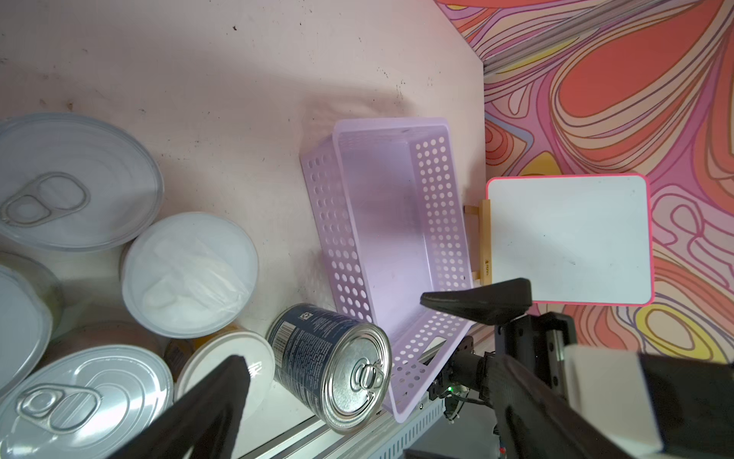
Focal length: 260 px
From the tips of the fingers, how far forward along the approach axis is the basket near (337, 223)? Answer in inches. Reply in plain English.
Measured along the approach axis, the fingertips are short of the basket near (337, 223) by 7.7 inches.
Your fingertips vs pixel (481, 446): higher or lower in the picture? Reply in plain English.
In the picture, the fingertips appear higher than pixel (481, 446).
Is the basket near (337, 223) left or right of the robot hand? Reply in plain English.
For alignment with the basket near (337, 223), the direction of travel is left.
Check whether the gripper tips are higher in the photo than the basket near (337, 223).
No.
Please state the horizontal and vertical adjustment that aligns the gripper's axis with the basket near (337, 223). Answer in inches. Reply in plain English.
The sideways and vertical offset from the gripper's axis to the basket near (337, 223) is 1.3 inches to the left and 1.5 inches down.
